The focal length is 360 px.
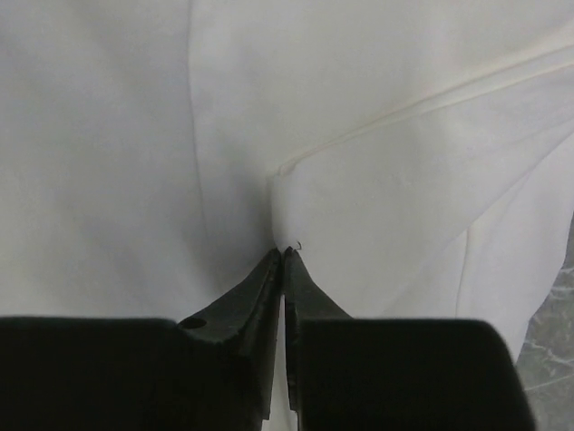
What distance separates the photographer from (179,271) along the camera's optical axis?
0.147 m

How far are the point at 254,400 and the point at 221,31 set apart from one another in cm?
10.3

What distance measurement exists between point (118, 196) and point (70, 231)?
0.022 m

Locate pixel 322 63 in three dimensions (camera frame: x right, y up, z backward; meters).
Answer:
(0.012, 0.052, -0.120)

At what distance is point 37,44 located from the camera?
0.343ft

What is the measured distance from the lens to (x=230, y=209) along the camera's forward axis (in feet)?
0.457

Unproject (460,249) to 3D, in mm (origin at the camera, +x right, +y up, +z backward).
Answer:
(84, -17, -170)

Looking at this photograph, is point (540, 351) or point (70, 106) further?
point (540, 351)

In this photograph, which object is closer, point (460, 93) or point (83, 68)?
point (83, 68)

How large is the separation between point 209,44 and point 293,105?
3.3 cm

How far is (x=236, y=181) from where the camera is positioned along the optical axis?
13.4 cm

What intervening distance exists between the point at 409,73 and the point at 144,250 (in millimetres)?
119

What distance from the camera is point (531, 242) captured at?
0.178m

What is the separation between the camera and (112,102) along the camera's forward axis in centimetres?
11.5

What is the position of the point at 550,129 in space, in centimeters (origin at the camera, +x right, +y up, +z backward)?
(10.9, 3.6, -14.3)

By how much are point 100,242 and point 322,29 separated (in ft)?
0.356

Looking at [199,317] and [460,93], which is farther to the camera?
[460,93]

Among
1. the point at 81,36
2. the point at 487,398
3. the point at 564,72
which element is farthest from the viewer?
the point at 564,72

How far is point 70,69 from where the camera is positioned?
109 millimetres

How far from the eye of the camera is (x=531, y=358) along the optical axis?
0.252 meters

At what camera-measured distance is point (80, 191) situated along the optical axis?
0.123m

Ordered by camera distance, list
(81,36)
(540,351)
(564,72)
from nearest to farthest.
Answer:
(81,36) → (564,72) → (540,351)

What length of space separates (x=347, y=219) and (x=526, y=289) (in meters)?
0.121
